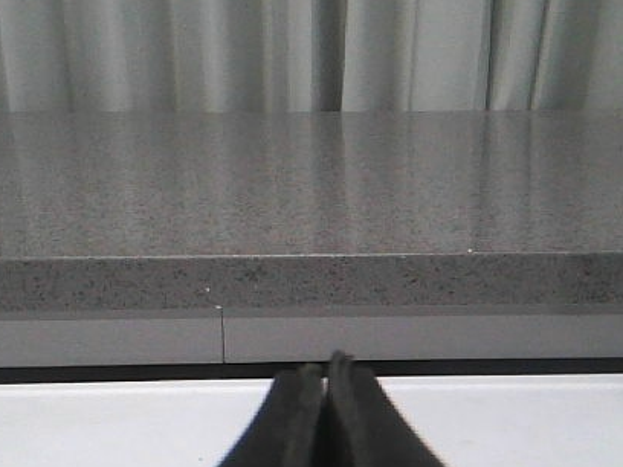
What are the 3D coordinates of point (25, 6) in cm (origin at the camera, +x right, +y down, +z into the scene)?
(-40.8, -32.3, 108.6)

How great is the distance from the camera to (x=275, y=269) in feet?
1.689

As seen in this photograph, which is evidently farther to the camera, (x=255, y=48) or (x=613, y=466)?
(x=255, y=48)

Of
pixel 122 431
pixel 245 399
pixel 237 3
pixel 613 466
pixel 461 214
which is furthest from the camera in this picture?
pixel 237 3

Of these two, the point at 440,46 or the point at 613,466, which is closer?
the point at 613,466

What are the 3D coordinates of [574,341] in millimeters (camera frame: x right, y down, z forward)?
(190, 78, 537)

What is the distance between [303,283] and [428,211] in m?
0.149

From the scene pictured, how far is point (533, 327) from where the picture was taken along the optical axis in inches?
20.90

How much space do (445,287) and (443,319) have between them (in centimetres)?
3.4

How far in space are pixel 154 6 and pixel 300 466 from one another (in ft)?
3.590

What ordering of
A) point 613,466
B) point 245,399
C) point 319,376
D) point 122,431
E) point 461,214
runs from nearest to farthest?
point 319,376
point 613,466
point 122,431
point 245,399
point 461,214

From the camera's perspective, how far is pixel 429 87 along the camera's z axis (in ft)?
3.651

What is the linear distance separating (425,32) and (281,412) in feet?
3.428

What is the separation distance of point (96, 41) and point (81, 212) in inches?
22.20

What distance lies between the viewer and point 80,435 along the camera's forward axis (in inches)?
18.85

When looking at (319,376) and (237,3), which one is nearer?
(319,376)

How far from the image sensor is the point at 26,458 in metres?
0.456

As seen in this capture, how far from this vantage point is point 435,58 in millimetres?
1096

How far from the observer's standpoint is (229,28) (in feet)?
3.564

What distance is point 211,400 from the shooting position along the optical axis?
518 millimetres

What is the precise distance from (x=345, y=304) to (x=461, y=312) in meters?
0.085

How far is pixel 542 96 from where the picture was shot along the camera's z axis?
1.115m

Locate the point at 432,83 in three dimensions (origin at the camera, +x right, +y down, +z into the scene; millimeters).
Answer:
(180, -222, 1109)
